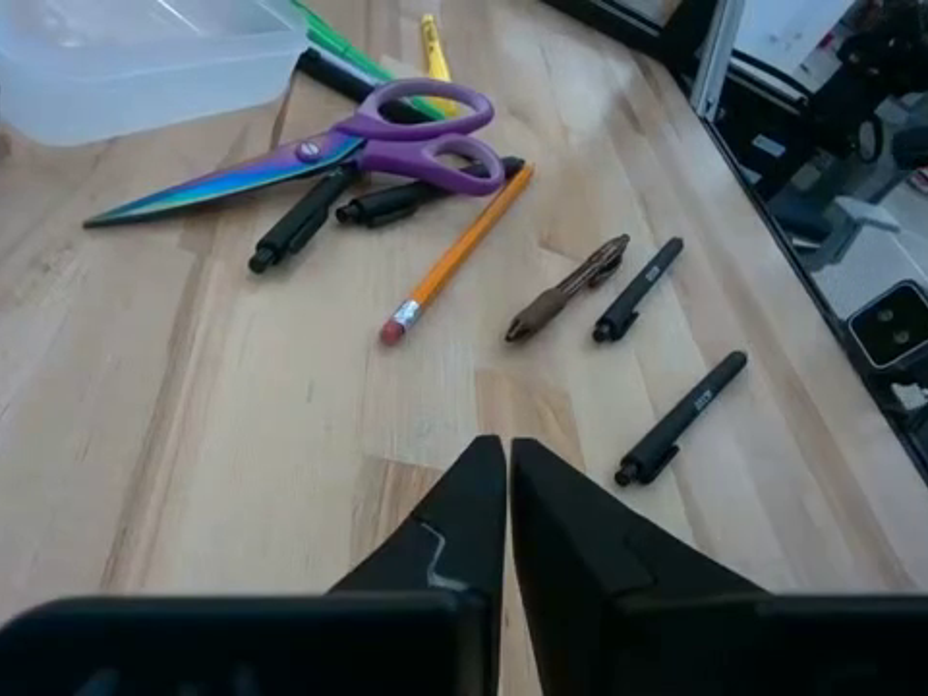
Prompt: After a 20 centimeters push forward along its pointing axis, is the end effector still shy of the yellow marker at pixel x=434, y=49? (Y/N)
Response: Y

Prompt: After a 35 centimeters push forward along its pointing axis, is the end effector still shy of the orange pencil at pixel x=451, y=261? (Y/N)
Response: N

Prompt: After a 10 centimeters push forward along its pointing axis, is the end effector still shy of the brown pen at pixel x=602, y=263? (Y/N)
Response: Y

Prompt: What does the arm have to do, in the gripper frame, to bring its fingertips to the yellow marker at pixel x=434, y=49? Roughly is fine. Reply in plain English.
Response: Measured from the fingertips in the gripper's frame, the yellow marker at pixel x=434, y=49 lies 2 centimeters to the left, 10 centimeters up and 36 centimeters forward.

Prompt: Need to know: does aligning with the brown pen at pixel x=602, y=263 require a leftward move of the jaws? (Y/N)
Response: N

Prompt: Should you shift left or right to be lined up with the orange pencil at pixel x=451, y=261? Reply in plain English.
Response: The lateral correction needed for the orange pencil at pixel x=451, y=261 is to the left.

